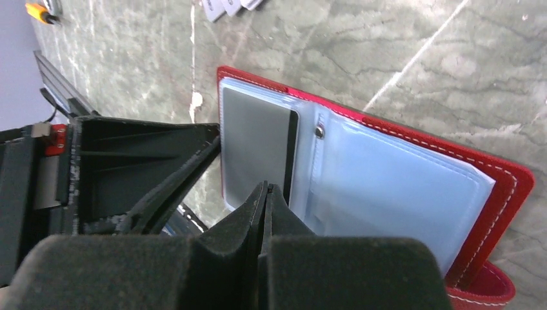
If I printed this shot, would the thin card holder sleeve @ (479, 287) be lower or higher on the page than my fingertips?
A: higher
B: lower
B
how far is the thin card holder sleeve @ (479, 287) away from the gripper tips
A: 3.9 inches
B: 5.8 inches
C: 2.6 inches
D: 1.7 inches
A
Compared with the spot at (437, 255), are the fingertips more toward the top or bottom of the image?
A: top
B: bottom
A
